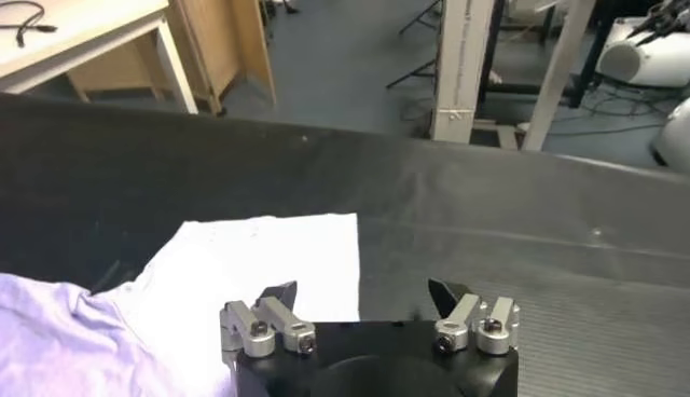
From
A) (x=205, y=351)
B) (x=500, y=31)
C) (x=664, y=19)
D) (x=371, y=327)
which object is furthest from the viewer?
(x=500, y=31)

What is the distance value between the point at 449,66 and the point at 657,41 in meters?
1.819

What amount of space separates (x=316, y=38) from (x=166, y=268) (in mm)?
3171

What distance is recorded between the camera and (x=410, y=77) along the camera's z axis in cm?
237.2

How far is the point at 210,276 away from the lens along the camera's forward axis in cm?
26.9

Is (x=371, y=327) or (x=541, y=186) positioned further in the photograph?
(x=541, y=186)

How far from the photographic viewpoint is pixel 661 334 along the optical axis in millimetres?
220

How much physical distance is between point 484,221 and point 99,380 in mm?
296

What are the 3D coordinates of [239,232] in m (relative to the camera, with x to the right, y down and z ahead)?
(-0.090, 0.024, 0.299)

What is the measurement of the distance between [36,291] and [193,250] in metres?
0.110

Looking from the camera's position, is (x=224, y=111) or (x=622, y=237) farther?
(x=224, y=111)

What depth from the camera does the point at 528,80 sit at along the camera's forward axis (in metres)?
2.245

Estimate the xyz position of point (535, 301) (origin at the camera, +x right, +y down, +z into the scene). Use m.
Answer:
(0.129, 0.066, 0.241)

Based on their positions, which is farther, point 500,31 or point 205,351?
point 500,31

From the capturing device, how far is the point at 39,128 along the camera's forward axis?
1.491 ft

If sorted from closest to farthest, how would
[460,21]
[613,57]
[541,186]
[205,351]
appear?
[205,351], [541,186], [460,21], [613,57]

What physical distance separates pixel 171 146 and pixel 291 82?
218.5cm

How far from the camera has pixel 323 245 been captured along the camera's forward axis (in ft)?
0.937

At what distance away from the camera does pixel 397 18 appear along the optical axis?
130.95 inches

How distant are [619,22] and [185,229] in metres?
2.785

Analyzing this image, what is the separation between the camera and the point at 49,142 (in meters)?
0.427

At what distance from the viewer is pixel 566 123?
1.848m

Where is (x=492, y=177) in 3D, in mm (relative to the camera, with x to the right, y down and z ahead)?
(138, -26, 335)
